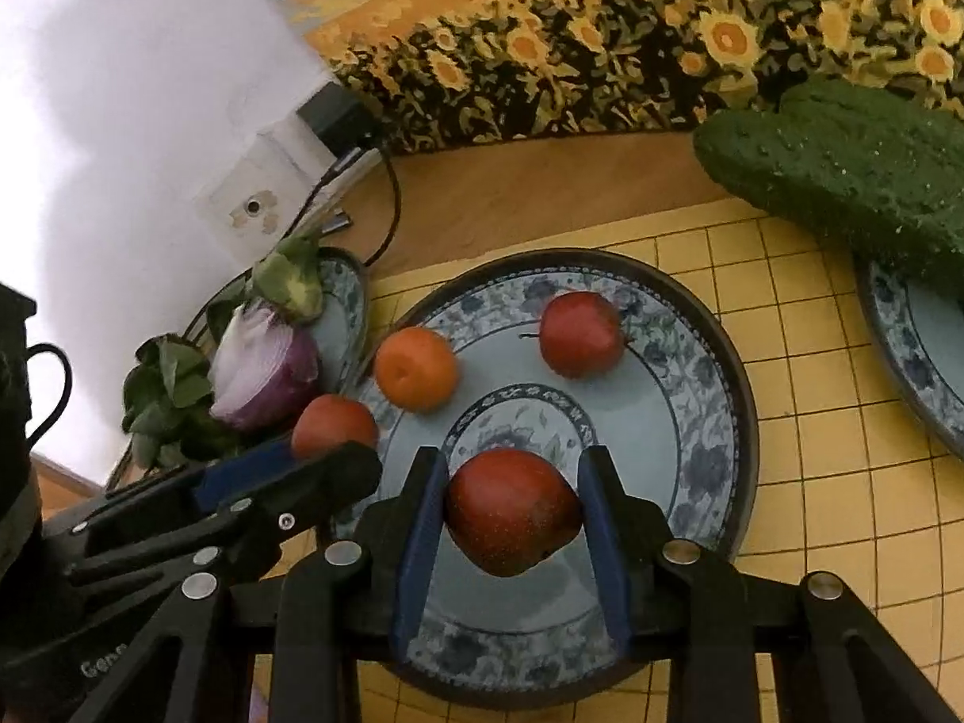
Q1. In a horizontally flipped copy of this photo, which side would the small red fruit near 583,337 be on compared with the cucumber, right or left?
A1. Right.

Q2. If the cucumber and the small red fruit near 583,337 were packed into a tray keeping their left-to-right order from the photo, which end would the cucumber go in, left or right?
A2. Right.

Q3. With view-space z negative in front of the camera, would the cucumber or the orange fruit near 415,362 have a z of greater magnitude? Answer the cucumber or the orange fruit near 415,362.
A3. The orange fruit.

Q4. Which of the image's two halves, left or right, should you print if you want the part of the patterned plate near 675,416 in the print?
A4. Right.

